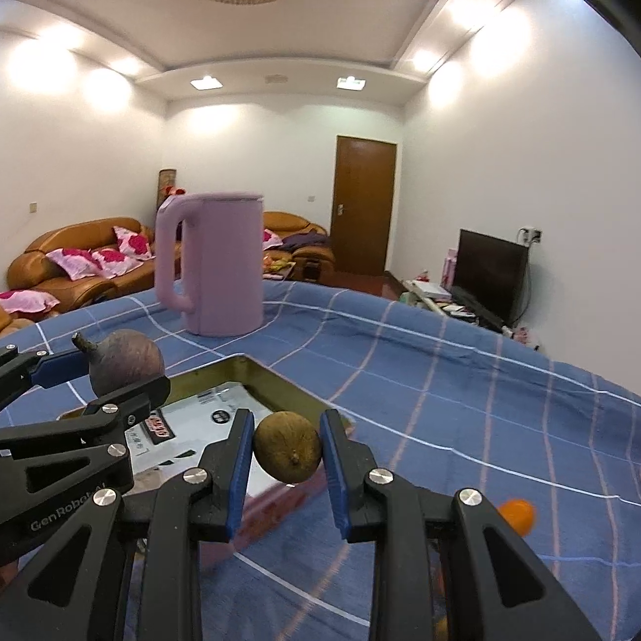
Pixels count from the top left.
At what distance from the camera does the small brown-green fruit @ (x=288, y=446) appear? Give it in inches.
4.1 in
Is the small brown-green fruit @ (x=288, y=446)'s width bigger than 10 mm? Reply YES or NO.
YES
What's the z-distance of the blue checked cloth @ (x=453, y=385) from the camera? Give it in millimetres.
338 mm
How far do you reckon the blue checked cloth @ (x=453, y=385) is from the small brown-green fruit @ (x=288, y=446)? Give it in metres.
0.317 m
